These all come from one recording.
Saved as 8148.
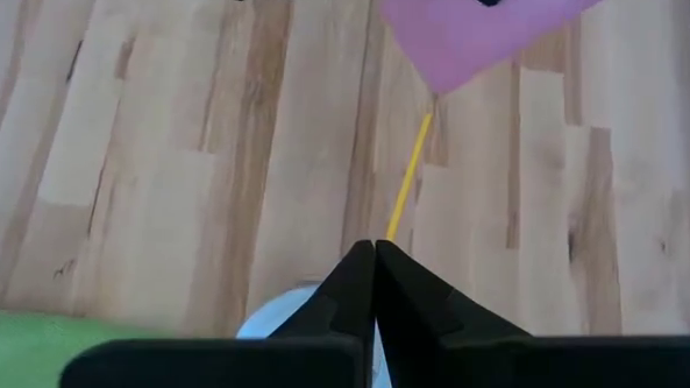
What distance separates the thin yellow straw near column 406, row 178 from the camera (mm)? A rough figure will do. 323 millimetres.
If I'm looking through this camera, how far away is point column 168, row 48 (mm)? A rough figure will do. 327 millimetres.
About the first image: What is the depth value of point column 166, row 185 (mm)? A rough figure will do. 303 millimetres.
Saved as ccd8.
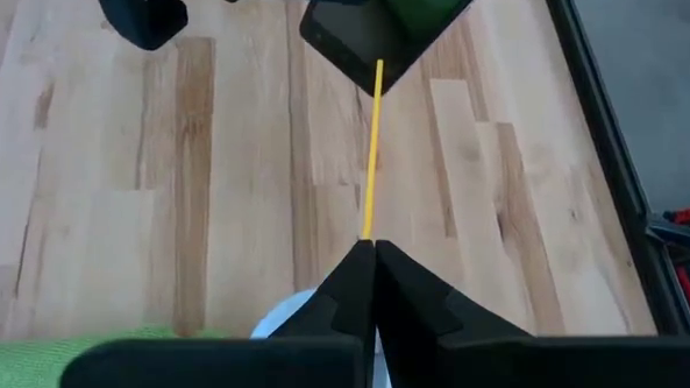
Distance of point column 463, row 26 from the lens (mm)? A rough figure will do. 380 millimetres.
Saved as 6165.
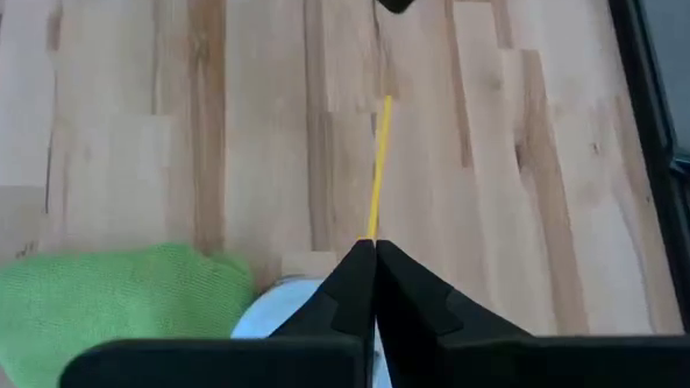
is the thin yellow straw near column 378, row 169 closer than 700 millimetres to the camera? Yes.
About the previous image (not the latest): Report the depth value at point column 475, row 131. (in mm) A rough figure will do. 349 millimetres.
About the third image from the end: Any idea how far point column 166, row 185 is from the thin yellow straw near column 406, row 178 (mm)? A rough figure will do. 197 millimetres.
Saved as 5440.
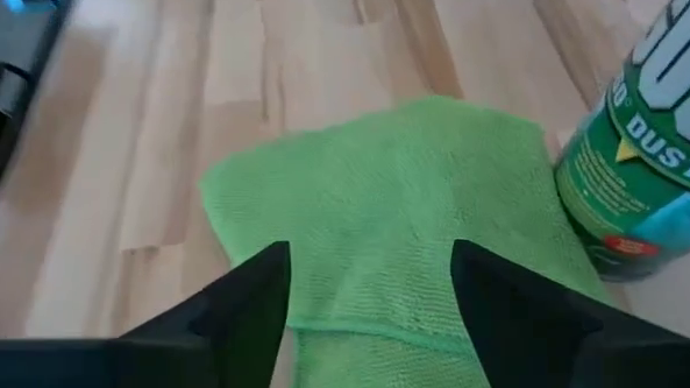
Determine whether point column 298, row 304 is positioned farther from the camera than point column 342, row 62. No.
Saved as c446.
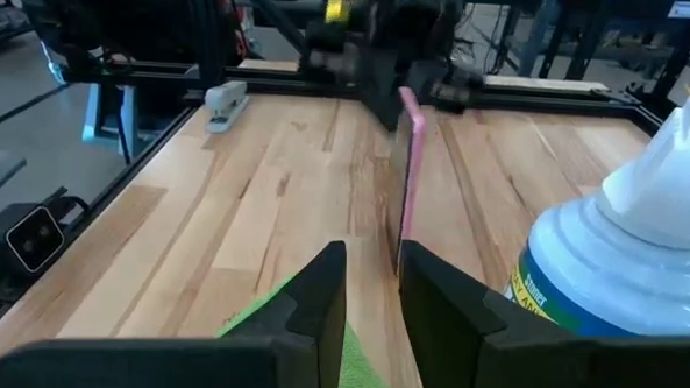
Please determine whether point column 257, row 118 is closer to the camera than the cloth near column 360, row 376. No.
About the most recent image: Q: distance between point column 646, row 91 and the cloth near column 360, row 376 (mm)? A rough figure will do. 3293 millimetres.
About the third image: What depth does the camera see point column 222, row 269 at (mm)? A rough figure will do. 261 millimetres.
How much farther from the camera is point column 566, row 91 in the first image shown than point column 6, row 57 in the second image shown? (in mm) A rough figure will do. 68 millimetres.
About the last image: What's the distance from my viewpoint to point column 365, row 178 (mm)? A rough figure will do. 462 millimetres.
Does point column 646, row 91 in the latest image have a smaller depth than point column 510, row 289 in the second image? No.
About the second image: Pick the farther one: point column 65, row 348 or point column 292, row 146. Point column 292, row 146.
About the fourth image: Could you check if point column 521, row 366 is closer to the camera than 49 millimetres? No.
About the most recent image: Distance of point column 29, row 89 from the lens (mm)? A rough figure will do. 2627 millimetres.
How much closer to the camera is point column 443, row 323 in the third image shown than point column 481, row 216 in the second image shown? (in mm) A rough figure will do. 265 millimetres.
